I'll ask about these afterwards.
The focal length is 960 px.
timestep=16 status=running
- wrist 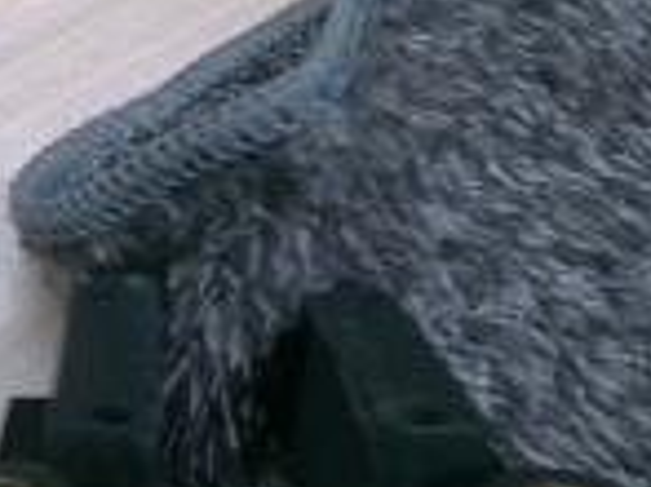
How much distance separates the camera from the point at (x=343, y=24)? 97 mm from the camera.
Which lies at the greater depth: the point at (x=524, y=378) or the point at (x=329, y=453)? The point at (x=524, y=378), I'd say.
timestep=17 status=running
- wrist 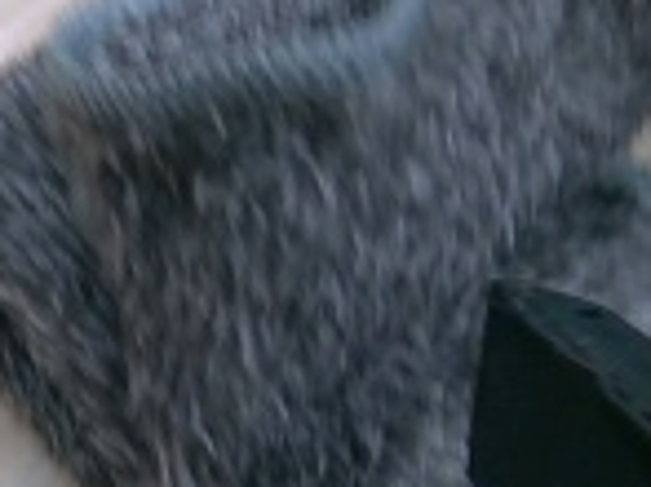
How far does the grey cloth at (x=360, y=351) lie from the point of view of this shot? Looks like 150 mm.
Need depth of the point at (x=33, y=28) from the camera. Roughly 199 mm from the viewpoint.
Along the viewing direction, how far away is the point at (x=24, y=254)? Estimated at 135 mm.
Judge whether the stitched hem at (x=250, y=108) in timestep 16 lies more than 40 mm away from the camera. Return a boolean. True
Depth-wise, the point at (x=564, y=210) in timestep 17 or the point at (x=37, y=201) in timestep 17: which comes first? It looks like the point at (x=37, y=201) in timestep 17 is nearer.
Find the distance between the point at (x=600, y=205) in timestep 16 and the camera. Somewhere near 115 mm.
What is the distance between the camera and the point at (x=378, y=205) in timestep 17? Close to 143 mm.
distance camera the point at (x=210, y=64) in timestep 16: Depth: 101 mm.
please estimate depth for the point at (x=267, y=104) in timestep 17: The depth is 123 mm.
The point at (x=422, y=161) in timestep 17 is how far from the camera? I'd estimate 148 mm.
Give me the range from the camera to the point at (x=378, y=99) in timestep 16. It's about 109 mm away.
